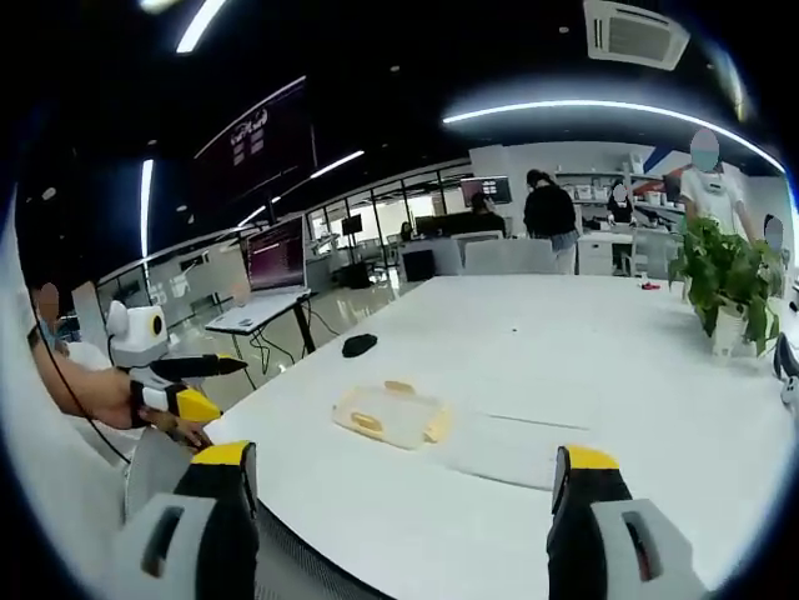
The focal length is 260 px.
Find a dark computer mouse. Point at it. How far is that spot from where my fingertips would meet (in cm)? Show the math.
Where the fingertips would meet: pixel (423, 427), depth ≈ 12.8 cm
Dark computer mouse: pixel (356, 344), depth ≈ 66.4 cm
Ahead = object depth - fingertip depth = 66.4 - 12.8 = 53.6 cm
Right of the fingertips ≈ -12.6 cm
Down from the fingertips ≈ 0.7 cm
Total distance = sqrt(ahead^2 + right^2 + down^2) = sqrt(53.6^2 + (-12.6)^2 + 0.7^2) = 55.1 cm
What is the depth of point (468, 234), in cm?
207.0
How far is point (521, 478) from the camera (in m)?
0.25
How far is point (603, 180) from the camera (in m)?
3.19
